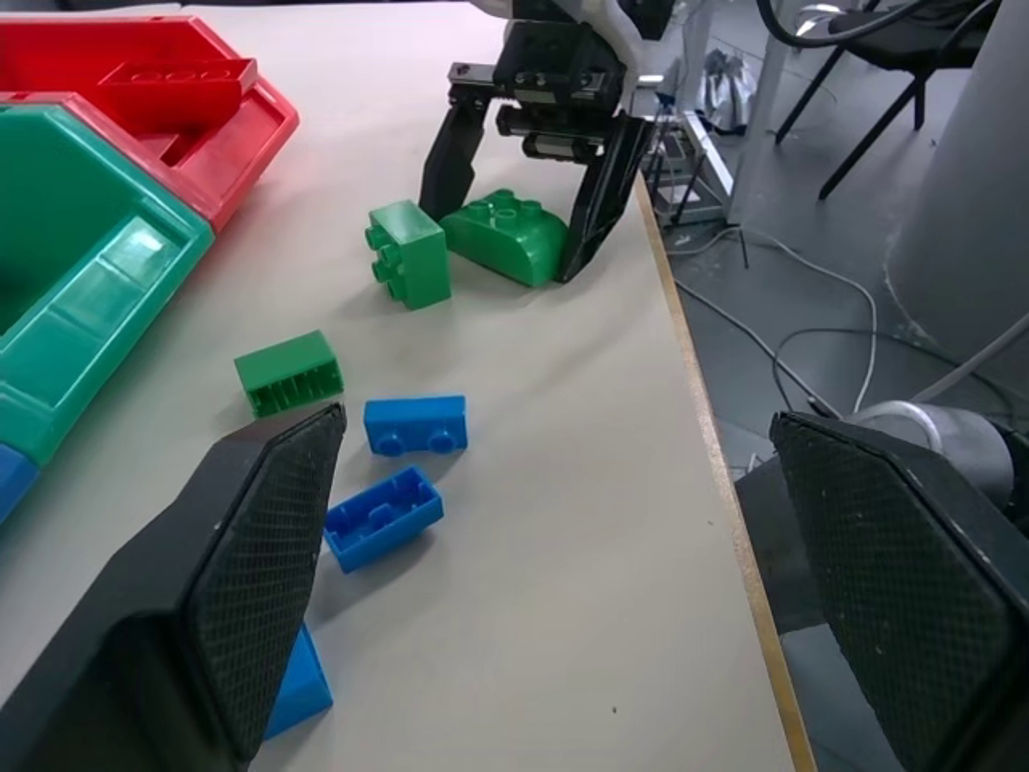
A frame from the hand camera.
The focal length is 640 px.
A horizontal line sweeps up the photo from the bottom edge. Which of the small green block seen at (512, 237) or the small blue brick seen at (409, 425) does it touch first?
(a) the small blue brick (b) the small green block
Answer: (a)
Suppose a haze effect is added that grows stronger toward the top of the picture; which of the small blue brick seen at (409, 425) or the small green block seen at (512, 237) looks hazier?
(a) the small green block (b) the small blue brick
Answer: (a)
